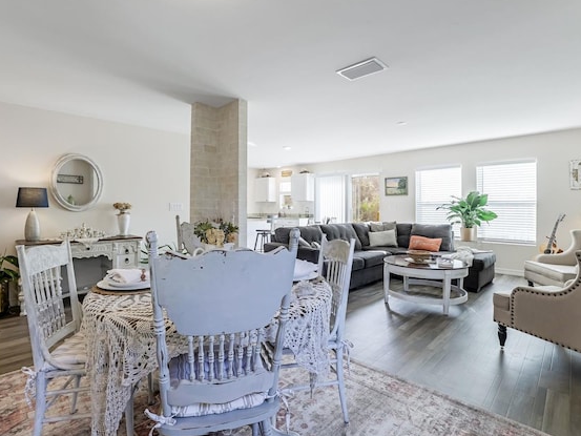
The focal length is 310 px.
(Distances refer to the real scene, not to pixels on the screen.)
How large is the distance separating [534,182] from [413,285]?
302 cm

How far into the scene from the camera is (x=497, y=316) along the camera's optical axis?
2.65 meters

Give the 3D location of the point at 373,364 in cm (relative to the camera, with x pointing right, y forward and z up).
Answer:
(64, 241, -113)

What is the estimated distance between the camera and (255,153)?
23.1 ft

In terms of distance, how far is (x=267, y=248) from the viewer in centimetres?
443

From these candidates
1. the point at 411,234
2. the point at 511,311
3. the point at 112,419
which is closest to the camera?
the point at 112,419

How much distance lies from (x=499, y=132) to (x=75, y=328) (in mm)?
6286

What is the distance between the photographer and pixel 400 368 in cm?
234

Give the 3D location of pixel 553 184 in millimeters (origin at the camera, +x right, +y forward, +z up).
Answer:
(4435, 5321, 571)

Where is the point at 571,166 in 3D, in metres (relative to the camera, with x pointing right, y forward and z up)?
(4.57, 5.14, 0.84)

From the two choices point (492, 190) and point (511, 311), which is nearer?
point (511, 311)

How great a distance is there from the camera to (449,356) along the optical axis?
8.34 feet

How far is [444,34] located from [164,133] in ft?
13.5

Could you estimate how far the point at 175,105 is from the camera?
3.73m

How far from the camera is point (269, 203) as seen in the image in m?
9.41

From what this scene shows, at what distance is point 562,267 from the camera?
12.7 ft

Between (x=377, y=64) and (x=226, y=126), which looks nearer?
(x=377, y=64)

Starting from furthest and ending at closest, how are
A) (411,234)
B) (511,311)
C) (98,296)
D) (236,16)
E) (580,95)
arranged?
1. (411,234)
2. (580,95)
3. (511,311)
4. (236,16)
5. (98,296)

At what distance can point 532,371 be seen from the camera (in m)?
2.32

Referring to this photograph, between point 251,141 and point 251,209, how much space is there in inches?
164

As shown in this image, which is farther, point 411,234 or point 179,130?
point 411,234

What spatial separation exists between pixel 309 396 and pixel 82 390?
1.29 metres

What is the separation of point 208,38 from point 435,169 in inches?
222
